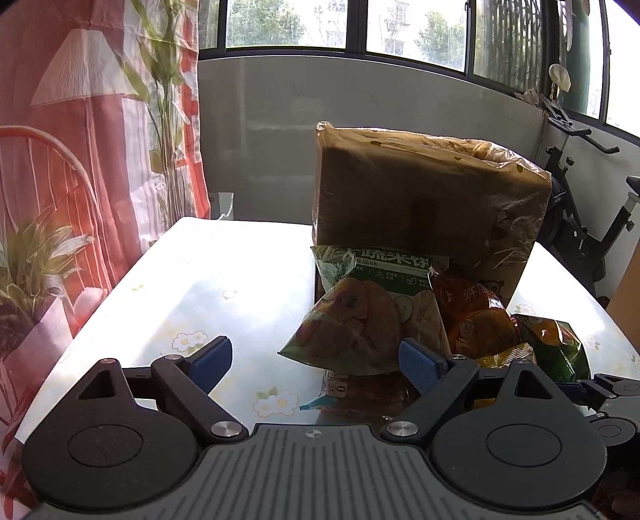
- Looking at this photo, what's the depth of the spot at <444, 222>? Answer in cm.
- 31.5 cm
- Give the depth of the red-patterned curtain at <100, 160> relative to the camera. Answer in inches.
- 15.1 in
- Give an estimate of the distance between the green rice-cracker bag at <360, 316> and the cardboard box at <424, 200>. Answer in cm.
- 15.5 cm
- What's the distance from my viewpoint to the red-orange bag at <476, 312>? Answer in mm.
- 279 mm
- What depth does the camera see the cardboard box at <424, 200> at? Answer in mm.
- 302 mm
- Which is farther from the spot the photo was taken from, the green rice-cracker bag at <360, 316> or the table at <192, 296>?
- The table
